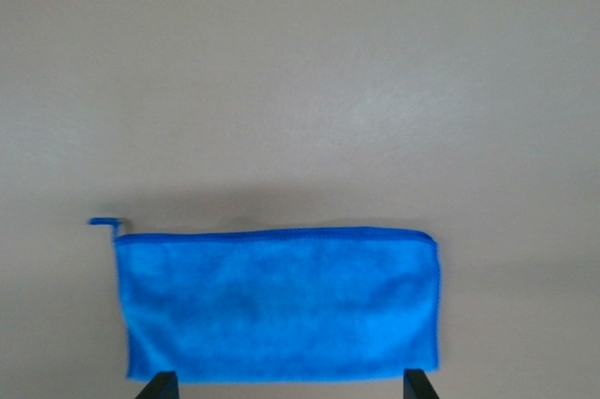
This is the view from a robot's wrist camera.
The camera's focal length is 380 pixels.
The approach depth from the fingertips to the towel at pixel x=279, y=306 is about 17.9 cm.
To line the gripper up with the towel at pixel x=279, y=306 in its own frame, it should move 2.0 cm left and 2.3 cm down.
